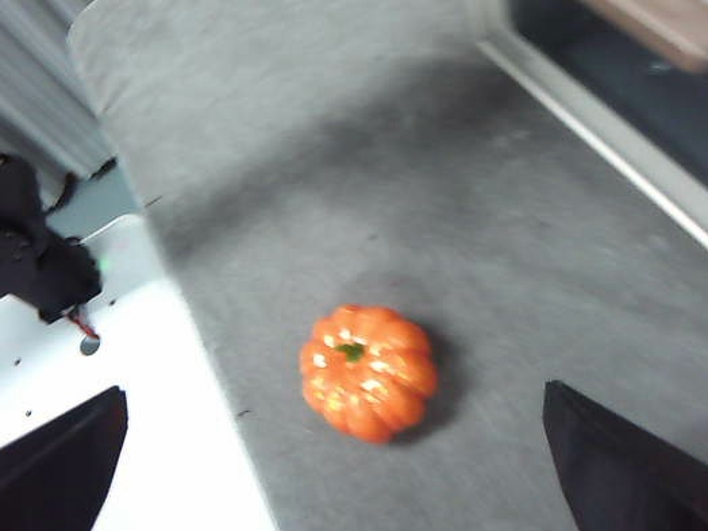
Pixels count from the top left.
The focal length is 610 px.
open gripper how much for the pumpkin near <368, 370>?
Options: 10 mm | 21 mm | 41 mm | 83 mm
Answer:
83 mm
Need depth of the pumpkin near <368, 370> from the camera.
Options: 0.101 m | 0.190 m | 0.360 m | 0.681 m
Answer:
0.360 m
